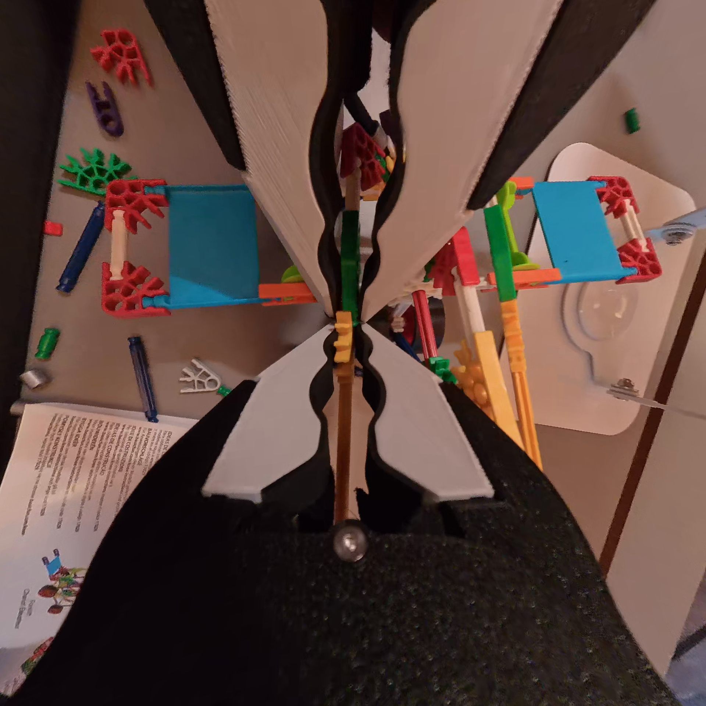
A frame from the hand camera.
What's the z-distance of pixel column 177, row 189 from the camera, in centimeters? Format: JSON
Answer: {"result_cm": 13.3}
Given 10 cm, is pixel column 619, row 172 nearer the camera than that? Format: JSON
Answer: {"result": false}
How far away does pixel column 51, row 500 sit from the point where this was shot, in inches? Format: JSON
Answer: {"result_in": 6.6}
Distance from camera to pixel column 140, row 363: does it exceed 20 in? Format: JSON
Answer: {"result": false}
